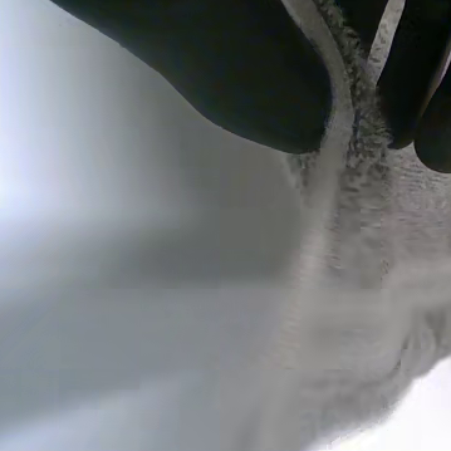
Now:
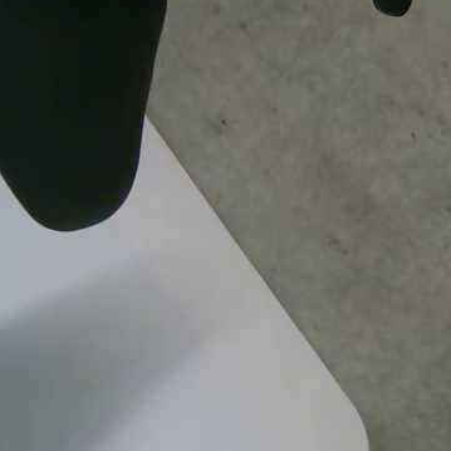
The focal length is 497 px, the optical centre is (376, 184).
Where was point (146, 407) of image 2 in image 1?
out of view
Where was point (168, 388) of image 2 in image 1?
out of view
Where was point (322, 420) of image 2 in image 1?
out of view
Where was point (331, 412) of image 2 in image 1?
out of view
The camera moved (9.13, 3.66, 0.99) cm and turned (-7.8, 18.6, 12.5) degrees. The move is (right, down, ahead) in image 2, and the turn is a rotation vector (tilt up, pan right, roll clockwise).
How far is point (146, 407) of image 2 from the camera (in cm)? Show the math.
Match in image 1: out of view, so can't triangulate
Estimated depth ≈ 41.2 cm
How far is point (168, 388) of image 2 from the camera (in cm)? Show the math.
Match in image 1: out of view, so can't triangulate
Estimated depth ≈ 44.0 cm
